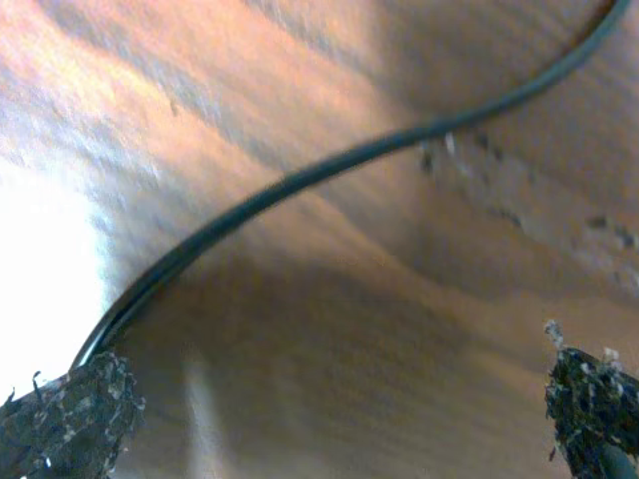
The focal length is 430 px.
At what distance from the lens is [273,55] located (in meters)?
0.10

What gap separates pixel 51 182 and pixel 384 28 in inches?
3.31

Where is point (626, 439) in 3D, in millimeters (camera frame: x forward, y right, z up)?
(65, 47, -31)

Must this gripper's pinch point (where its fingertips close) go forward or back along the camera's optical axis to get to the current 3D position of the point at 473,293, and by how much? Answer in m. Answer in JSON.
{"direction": "forward", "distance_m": 0.020}

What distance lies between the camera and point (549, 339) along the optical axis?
0.396ft

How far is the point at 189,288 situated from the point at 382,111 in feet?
0.21

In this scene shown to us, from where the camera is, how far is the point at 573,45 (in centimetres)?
11.5

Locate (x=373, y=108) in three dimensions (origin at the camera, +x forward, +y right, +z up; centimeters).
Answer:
(10.5, 1.3, 3.2)

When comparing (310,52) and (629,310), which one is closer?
(310,52)

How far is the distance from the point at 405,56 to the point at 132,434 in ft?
0.37

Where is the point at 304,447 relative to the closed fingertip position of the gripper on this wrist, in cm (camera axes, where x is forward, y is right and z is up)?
(1.4, -0.5, -1.8)

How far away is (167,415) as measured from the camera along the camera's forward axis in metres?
0.10

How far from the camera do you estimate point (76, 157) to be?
0.09m

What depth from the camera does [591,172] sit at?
0.12 meters

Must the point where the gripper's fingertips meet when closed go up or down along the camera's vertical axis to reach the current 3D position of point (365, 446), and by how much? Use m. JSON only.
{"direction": "down", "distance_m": 0.020}

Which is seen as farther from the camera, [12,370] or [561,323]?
[561,323]

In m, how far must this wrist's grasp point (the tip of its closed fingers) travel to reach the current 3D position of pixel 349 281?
0.03

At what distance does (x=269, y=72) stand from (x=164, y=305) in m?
0.06

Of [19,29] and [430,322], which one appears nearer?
[19,29]

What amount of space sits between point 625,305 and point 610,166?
0.04 metres

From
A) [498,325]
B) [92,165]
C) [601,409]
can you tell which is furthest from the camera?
[498,325]

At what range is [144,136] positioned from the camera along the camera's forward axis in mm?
96

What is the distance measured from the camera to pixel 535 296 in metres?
0.12

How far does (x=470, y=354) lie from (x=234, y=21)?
102mm

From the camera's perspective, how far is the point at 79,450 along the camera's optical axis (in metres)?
0.08

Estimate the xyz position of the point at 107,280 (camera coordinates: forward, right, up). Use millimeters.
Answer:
(97, -48, -9)

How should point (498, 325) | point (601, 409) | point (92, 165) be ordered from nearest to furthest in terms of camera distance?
point (601, 409)
point (92, 165)
point (498, 325)
